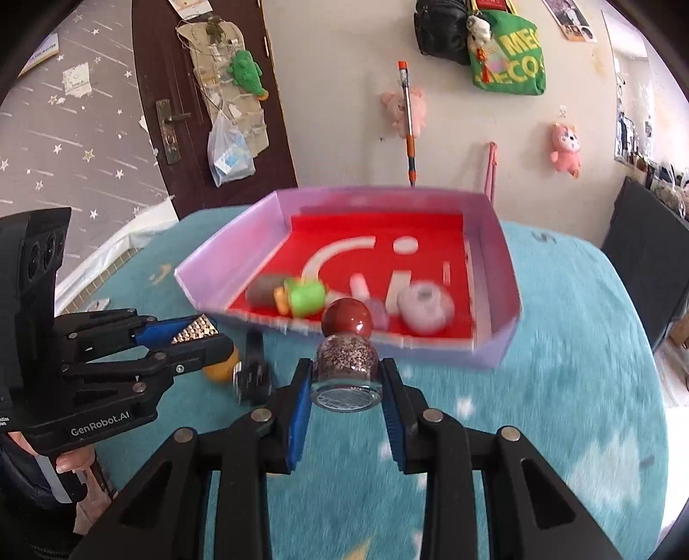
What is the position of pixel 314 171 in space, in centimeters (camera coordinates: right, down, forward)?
(-17.0, -70.6, 134.2)

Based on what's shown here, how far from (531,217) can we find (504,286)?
3.976 feet

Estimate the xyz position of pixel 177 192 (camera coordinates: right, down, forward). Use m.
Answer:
(-0.599, -0.378, 0.748)

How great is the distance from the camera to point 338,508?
0.410 ft

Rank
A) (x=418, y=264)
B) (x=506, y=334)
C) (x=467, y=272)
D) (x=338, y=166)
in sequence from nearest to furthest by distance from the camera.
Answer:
1. (x=506, y=334)
2. (x=467, y=272)
3. (x=418, y=264)
4. (x=338, y=166)

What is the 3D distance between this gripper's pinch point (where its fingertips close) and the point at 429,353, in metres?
0.08

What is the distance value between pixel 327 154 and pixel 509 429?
56.45 inches

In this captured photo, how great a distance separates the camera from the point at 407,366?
19.9cm

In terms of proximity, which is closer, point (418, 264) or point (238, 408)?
point (238, 408)

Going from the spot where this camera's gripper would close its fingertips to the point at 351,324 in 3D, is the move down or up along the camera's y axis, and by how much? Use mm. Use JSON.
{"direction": "up", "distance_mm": 25}

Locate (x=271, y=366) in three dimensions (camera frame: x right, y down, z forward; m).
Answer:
(-0.059, 0.054, 0.199)

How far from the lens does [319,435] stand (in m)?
0.17

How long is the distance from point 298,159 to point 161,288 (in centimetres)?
123.6

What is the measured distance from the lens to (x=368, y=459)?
0.15 m

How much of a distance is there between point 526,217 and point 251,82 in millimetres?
1398

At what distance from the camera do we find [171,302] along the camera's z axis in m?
0.32

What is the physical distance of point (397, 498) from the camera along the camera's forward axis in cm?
12.5

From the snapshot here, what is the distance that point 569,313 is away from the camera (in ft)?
0.66

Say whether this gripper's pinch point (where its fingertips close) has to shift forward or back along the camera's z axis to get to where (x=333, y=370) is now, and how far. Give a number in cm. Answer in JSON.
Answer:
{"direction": "back", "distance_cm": 2.5}

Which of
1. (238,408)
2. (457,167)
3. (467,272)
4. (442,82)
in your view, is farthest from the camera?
(457,167)

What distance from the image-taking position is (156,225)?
0.65 metres

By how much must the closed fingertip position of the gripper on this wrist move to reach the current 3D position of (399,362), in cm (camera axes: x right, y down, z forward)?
(4.2, 1.4, 7.3)

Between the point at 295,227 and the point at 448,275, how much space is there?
0.784ft

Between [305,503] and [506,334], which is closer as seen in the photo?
[305,503]

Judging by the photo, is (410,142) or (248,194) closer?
(410,142)

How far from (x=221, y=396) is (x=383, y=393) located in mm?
161

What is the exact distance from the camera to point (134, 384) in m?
0.09
